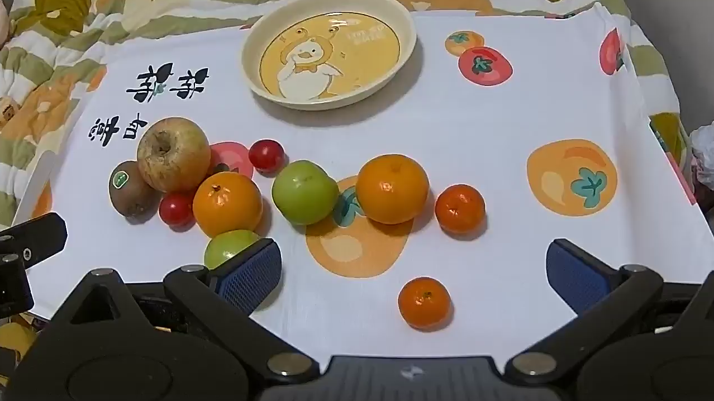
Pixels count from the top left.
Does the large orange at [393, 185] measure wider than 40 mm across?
yes
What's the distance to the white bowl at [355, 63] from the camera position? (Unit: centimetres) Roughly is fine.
about 45 cm
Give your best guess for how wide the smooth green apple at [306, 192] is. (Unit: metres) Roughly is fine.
about 0.05 m
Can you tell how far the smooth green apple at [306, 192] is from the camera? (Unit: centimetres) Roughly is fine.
about 32 cm
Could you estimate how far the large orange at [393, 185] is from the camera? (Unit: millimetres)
about 319 mm
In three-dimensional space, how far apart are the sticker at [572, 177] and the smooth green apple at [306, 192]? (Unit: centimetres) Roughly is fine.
about 24 cm
